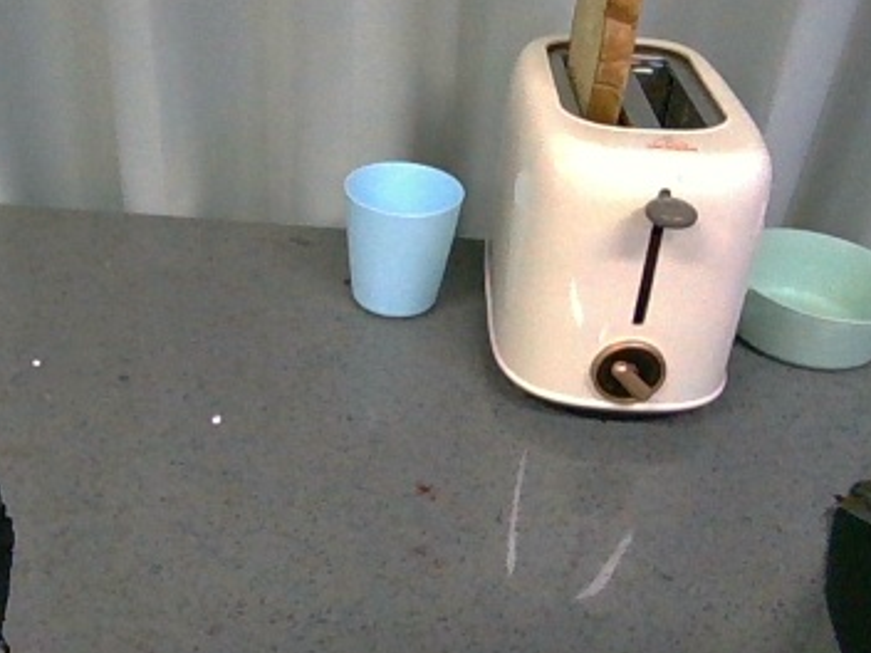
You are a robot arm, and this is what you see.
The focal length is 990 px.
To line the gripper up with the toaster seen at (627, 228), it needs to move 5.7 inches to the right.
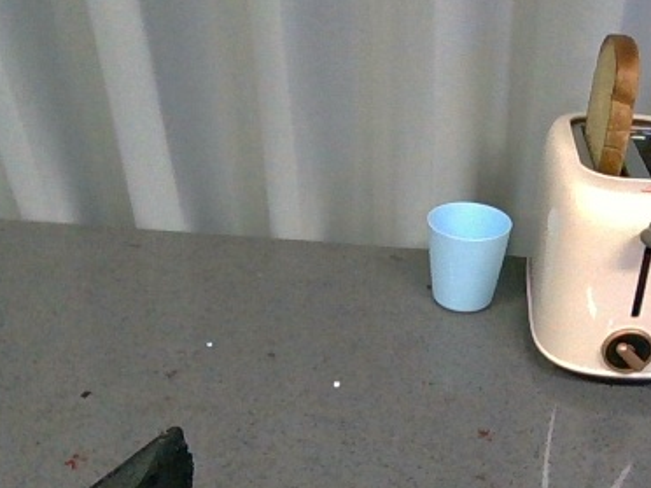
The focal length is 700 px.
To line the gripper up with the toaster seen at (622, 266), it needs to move 5.6 inches to the right.
